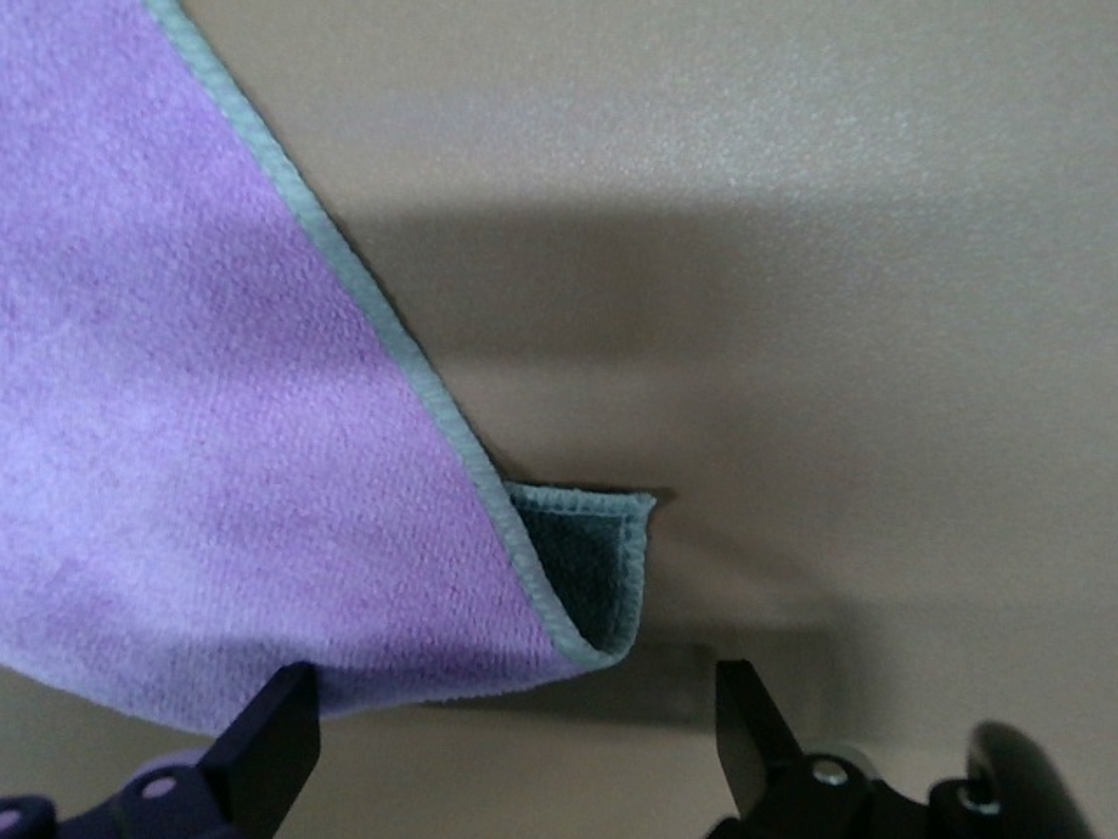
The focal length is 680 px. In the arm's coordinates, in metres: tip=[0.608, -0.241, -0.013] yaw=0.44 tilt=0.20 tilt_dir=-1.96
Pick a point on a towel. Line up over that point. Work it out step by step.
Towel: pixel (250, 488)
Where the gripper would land: (518, 668)
Offset right in the picture ≈ -0.055 m
Offset up in the picture ≈ 0.049 m
Picture right, in the arm's axes = (cos(yaw), sin(yaw)) = (cos(0.44), sin(0.44)) = (0.905, 0.426)
Picture up, in the arm's axes = (-sin(yaw), cos(yaw)) = (-0.426, 0.905)
Move = offset right × picture right + offset up × picture up = -0.055 × (0.905, 0.426) + 0.049 × (-0.426, 0.905) = (-0.071, 0.021) m
Target = tip + move = (0.608, -0.241) + (-0.071, 0.021) = (0.537, -0.220) m
Length of the move = √((-0.071)² + 0.021²) = 0.074 m
Lined up before moving (within 0.02 m)? 0.074 ≥ 0.02, so no
